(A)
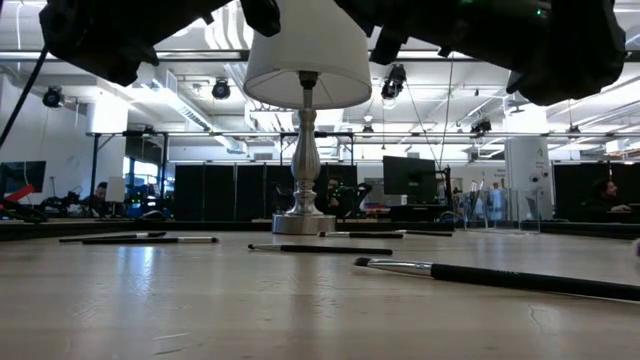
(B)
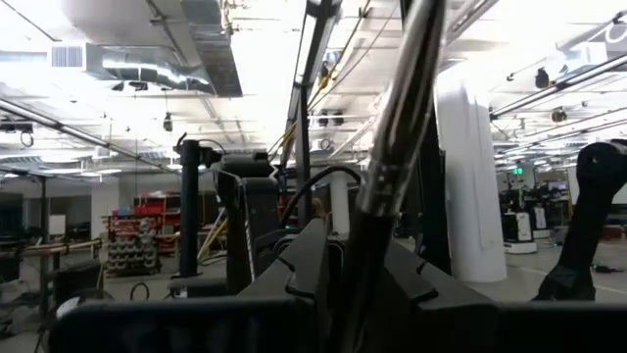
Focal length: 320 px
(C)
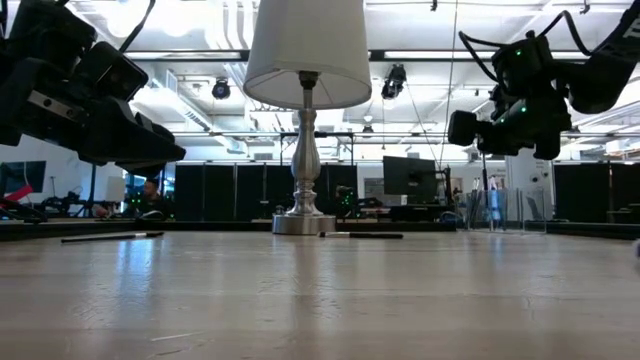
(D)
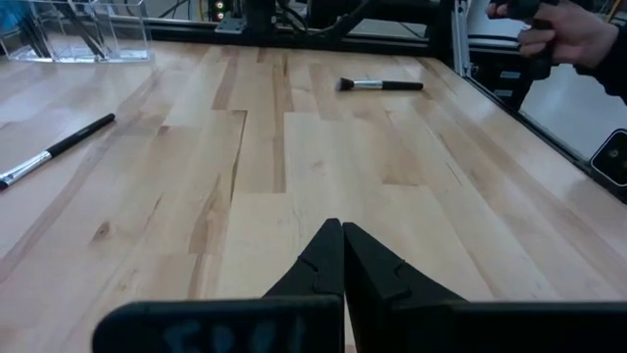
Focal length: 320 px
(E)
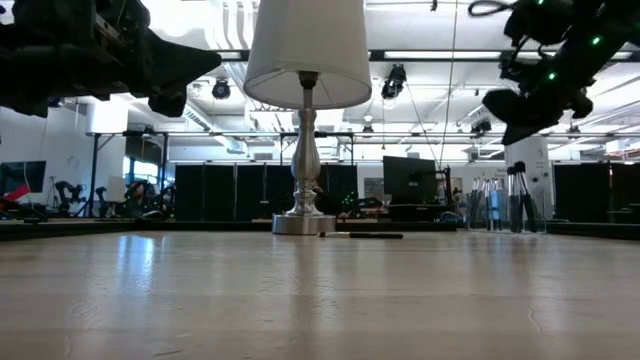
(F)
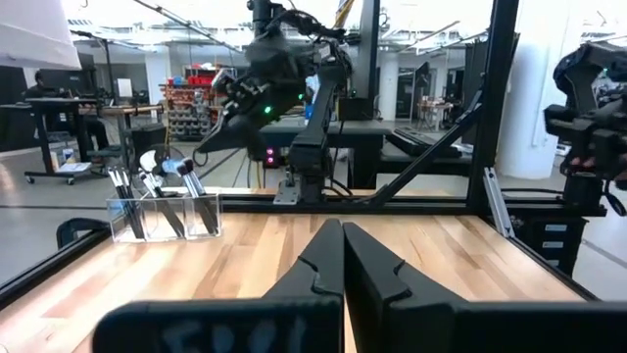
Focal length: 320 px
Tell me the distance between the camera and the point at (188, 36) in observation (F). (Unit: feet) 14.3 ft
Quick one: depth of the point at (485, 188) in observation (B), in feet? 12.2 ft
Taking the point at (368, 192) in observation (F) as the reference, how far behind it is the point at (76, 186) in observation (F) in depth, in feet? 8.8 ft
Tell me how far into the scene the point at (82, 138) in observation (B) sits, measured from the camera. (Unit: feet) 15.3 ft
